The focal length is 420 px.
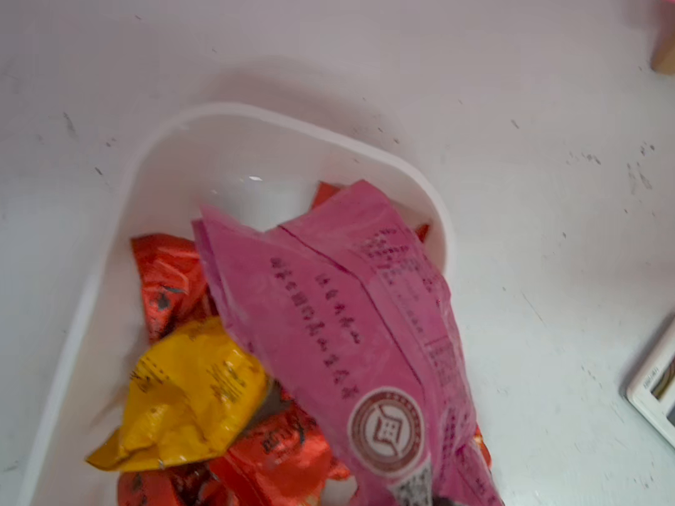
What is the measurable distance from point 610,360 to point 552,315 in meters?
0.054

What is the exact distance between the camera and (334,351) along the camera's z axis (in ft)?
0.273

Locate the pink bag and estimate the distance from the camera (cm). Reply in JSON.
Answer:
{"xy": [360, 338], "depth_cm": 8.4}

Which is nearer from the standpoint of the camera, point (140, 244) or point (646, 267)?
point (140, 244)

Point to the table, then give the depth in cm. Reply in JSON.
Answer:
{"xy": [567, 206], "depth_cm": 28.3}

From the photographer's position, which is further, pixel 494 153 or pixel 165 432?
pixel 494 153

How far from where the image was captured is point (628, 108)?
293mm

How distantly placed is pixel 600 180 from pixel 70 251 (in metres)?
0.349

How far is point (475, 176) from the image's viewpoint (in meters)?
0.286

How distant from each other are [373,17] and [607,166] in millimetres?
196

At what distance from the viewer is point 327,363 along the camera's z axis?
8.3cm

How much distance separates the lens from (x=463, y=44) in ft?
0.980

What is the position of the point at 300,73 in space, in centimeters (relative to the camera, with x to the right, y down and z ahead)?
(-2.1, -10.9, 29.5)

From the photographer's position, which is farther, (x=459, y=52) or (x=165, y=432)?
(x=459, y=52)

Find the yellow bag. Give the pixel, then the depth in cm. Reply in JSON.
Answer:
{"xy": [189, 402], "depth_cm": 22.1}

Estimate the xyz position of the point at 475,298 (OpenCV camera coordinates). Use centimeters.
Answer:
(9.5, 2.9, 27.4)

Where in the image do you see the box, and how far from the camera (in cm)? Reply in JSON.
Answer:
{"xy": [79, 338], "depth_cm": 20.6}

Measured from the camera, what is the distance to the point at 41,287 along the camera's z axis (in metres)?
0.279

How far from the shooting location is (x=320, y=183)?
0.275 m

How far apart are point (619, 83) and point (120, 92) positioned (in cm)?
34.4

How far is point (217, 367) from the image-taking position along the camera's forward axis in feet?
0.682
